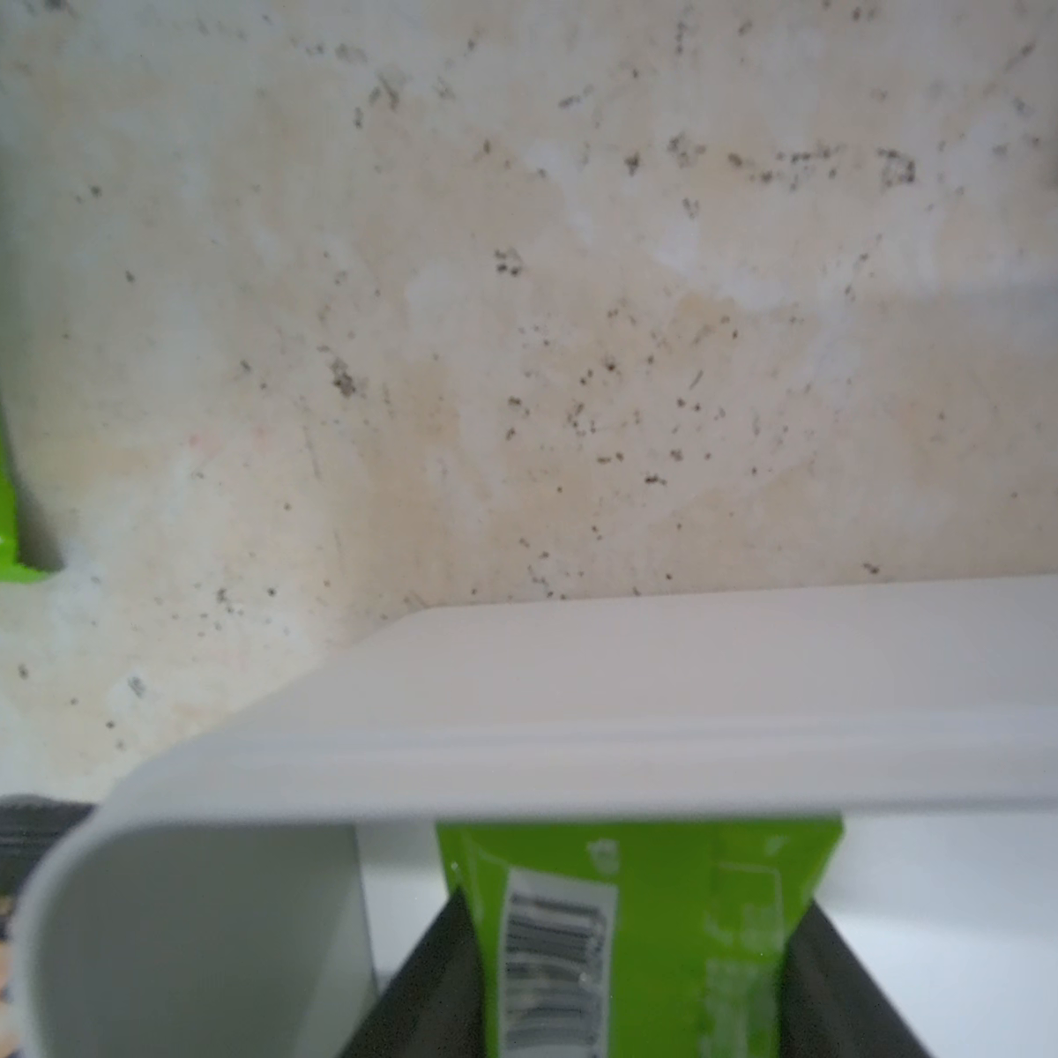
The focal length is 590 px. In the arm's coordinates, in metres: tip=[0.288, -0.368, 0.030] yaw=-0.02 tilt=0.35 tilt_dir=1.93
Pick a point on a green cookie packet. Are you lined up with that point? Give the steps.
Green cookie packet: pixel (661, 870)
Going straight down, the gripper lands at: (602, 878)
Gap right in the picture ~ 0.010 m
Gap up in the picture ~ 0.019 m
Picture right, in the arm's axes = (cos(yaw), sin(yaw)) = (cos(-0.02), sin(-0.02)) = (1.000, -0.020)
Picture up, in the arm's axes = (-sin(yaw), cos(yaw)) = (0.020, 1.000)
Move = gap right * picture right + gap up * picture up = 0.010 * (1.000, -0.020) + 0.019 * (0.020, 1.000) = (0.010, 0.019) m
New position = tip + move = (0.288, -0.368) + (0.010, 0.019) = (0.298, -0.349) m
Length of the move = sqrt(0.010**2 + 0.019**2) = 0.021 m
Lined up (within 0.02 m)? 0.021 >= 0.02, so no
